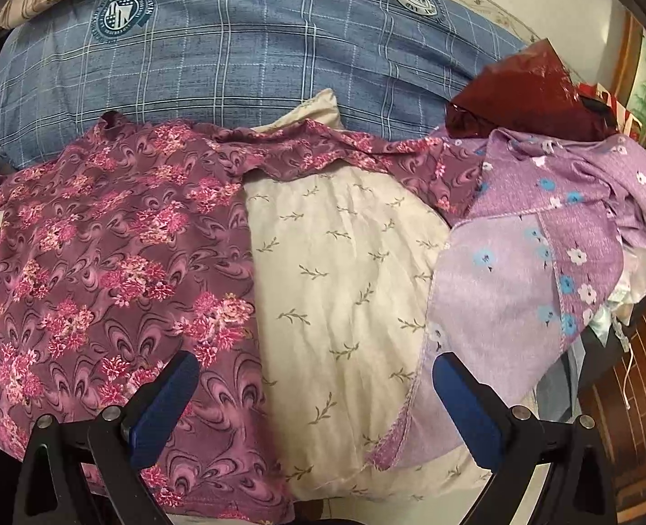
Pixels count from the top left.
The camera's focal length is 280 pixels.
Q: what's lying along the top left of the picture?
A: it's a piece of blue plaid fabric with a round badge-like print on it.
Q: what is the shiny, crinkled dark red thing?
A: it looks like a plastic bag.
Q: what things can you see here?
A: floral clothes, plaid fabric, a dark red plastic bag, gripper arms
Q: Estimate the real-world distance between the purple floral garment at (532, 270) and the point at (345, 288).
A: 6.8 inches
